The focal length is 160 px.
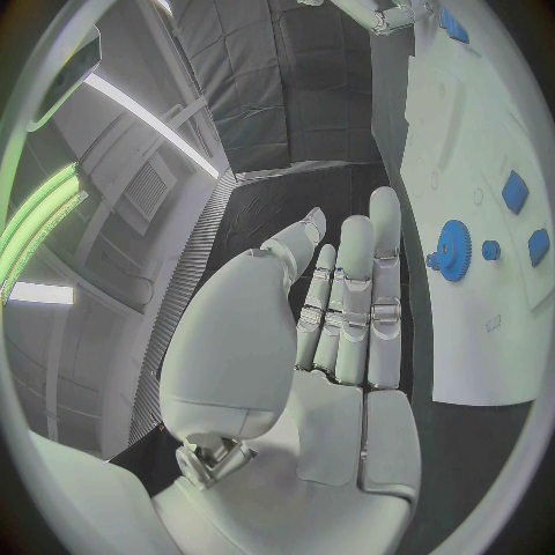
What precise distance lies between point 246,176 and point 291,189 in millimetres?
599

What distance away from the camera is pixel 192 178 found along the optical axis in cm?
171.3

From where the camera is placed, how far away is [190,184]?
65.48 inches

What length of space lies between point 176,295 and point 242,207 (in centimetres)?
78.0

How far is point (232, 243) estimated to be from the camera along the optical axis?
107.2 cm

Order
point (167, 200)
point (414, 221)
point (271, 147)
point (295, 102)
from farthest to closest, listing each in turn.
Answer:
point (167, 200), point (271, 147), point (295, 102), point (414, 221)

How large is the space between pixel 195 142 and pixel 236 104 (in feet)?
5.54

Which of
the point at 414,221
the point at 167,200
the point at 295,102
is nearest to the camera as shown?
the point at 414,221

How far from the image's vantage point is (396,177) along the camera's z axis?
0.29 meters

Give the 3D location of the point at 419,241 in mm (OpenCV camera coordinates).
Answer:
(245, -53, 212)

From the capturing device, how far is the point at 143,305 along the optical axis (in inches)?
44.30

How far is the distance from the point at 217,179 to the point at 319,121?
132.0cm

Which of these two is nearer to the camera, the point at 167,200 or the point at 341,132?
the point at 341,132

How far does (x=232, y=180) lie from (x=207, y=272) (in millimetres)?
885

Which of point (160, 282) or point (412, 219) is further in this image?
point (160, 282)

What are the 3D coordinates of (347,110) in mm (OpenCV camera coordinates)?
(401, -809, 692)

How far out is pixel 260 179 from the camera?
128.2cm

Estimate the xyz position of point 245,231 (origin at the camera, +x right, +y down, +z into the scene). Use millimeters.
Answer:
(-243, -263, 1068)

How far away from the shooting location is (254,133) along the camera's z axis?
96.2cm

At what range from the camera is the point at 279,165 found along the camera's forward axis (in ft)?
3.81

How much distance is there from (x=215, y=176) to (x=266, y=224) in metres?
1.20

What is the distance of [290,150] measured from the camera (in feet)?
3.38

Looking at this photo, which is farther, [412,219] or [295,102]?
[295,102]
